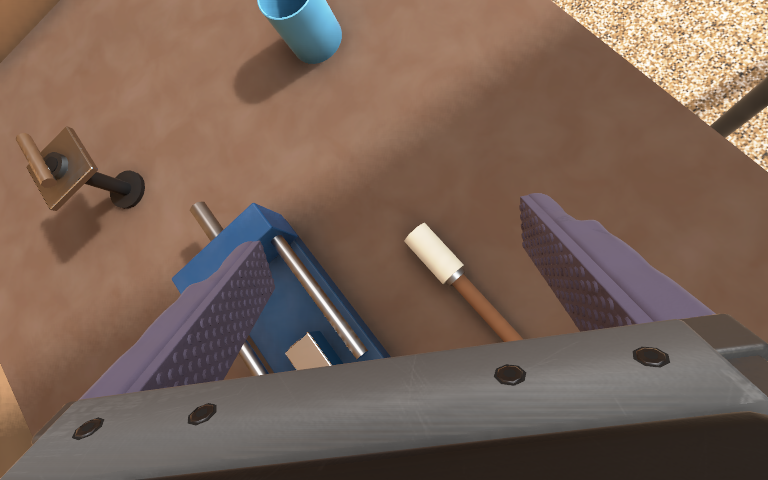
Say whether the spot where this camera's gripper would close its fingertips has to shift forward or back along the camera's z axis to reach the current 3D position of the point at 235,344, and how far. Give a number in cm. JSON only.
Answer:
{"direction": "back", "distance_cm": 3.6}

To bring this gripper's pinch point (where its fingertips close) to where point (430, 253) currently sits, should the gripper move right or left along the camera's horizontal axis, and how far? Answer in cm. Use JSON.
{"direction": "right", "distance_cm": 3.6}

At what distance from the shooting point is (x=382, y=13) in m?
0.440

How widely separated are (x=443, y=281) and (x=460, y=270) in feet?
0.056

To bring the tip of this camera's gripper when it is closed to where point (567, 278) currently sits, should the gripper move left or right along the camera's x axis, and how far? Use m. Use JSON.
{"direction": "right", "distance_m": 0.053}

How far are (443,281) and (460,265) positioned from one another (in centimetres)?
2.0

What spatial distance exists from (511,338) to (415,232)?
0.117 metres

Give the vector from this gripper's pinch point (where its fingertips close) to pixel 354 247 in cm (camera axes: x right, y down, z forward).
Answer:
(-3.1, 0.5, 22.2)

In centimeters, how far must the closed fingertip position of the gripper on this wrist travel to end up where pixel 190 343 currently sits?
9.0

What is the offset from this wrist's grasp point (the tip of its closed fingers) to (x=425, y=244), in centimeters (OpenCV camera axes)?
(3.2, 0.2, 17.8)

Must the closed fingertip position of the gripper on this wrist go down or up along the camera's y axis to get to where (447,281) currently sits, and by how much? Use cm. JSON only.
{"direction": "down", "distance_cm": 3.3}

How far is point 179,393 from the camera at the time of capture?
0.077m

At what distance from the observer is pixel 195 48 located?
1.627 ft

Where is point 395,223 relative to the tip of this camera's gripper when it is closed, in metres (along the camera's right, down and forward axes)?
(0.008, -0.017, 0.215)

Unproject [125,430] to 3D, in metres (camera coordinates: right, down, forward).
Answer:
(-0.043, 0.032, 0.071)

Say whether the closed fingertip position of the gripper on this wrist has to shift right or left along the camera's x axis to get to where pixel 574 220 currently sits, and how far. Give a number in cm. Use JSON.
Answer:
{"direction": "right", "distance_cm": 5.9}

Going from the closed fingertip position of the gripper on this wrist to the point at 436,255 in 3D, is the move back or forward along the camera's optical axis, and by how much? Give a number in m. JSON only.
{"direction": "forward", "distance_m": 0.175}

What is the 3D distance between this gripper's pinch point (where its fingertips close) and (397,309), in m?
0.212

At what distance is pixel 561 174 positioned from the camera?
370 mm

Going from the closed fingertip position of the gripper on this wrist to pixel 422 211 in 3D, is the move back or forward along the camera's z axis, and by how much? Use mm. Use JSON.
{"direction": "forward", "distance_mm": 211}
